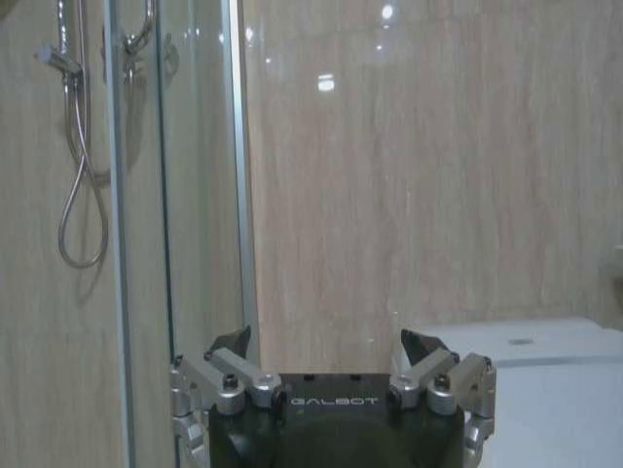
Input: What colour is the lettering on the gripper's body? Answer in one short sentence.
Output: The lettering is light grey.
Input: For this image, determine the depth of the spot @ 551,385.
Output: 46.1 cm
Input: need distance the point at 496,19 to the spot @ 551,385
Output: 71.7 cm
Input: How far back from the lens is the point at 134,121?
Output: 44.9 cm
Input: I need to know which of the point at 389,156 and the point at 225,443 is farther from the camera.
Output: the point at 389,156
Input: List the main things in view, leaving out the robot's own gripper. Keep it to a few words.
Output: Shower hose, glass panels, tiled wall, white fixture
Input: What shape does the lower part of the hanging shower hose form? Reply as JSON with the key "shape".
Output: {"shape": "loop"}
